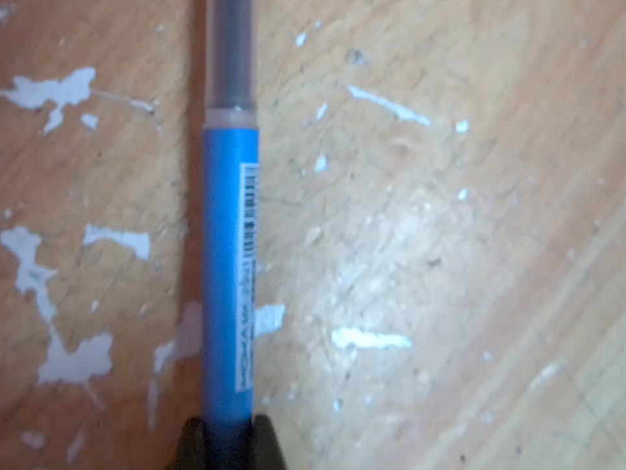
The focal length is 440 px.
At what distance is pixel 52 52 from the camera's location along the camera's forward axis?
83 millimetres

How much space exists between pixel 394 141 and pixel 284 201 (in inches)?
1.14

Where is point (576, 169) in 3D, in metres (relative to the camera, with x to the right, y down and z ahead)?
(0.062, -0.016, 0.120)

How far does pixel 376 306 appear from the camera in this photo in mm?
110

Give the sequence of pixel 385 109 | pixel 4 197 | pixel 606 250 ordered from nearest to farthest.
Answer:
pixel 4 197, pixel 385 109, pixel 606 250

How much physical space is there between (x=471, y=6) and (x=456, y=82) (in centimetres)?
1.7

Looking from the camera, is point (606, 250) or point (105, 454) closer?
point (105, 454)

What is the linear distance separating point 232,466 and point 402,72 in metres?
0.087

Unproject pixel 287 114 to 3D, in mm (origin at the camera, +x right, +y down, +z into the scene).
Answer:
(-6, -26, 99)

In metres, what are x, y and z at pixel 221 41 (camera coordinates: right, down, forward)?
(-0.018, -0.035, 0.081)

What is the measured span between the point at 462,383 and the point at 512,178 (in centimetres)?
4.8

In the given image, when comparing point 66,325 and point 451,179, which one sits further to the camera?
point 451,179

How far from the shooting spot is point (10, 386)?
0.090 meters

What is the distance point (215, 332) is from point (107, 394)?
33 mm

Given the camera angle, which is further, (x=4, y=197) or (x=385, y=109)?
(x=385, y=109)

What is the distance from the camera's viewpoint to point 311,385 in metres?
0.109

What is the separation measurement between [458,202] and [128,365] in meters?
0.085

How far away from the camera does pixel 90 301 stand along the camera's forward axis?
0.301ft

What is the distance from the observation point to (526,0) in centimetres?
11.1

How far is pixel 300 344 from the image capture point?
107 millimetres

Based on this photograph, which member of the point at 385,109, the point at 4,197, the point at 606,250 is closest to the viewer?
the point at 4,197

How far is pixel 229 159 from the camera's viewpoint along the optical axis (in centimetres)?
8.2

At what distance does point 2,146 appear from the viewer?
3.24 inches
